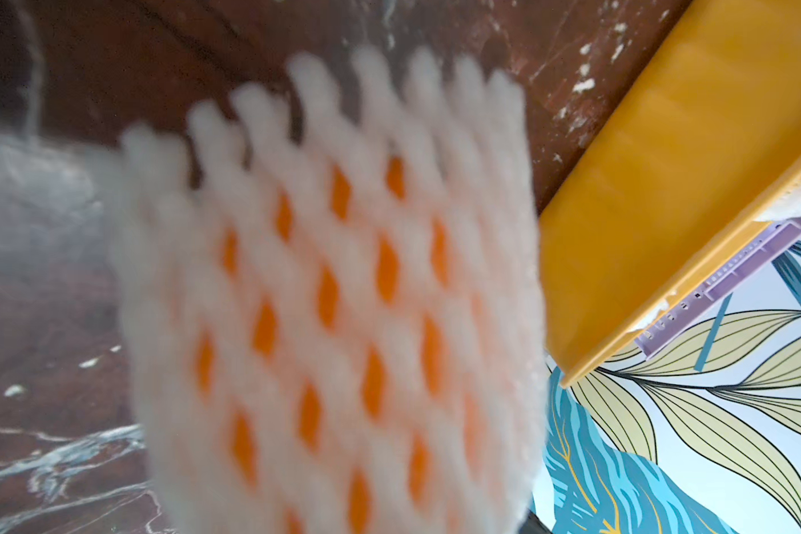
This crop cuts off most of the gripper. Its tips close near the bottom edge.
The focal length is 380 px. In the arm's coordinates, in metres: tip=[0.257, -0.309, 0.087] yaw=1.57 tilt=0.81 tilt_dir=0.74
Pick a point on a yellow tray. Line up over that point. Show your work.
Yellow tray: at (759, 96)
Spot straight below the gripper: (273, 303)
Offset right in the picture ≈ 0.153 m
Offset up in the picture ≈ 0.036 m
Picture right, in the arm's axes = (cos(yaw), sin(yaw)) = (cos(1.57), sin(1.57)) = (0.001, 1.000)
Picture up, in the arm's axes = (-sin(yaw), cos(yaw)) = (-1.000, 0.001)
Move = offset right * picture right + offset up * picture up = 0.153 * (0.001, 1.000) + 0.036 * (-1.000, 0.001) = (-0.036, 0.153) m
Target = tip + move = (0.257, -0.309) + (-0.036, 0.153) = (0.221, -0.156) m
Distance to move = sqrt((-0.036)^2 + 0.153^2) = 0.157 m
Lined up before moving (within 0.02 m)? 0.157 >= 0.02, so no
